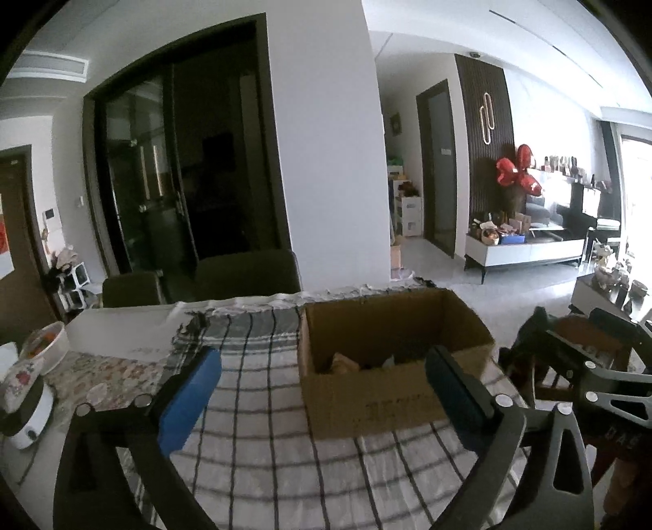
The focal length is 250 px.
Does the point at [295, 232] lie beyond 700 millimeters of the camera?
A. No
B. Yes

B

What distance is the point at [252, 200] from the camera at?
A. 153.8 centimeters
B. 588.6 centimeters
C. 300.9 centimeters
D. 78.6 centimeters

A

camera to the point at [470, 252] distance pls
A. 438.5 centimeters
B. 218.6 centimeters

B

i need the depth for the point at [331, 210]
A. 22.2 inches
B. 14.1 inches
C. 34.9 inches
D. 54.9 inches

D

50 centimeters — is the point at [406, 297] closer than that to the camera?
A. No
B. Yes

B

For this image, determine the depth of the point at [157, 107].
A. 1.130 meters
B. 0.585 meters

A

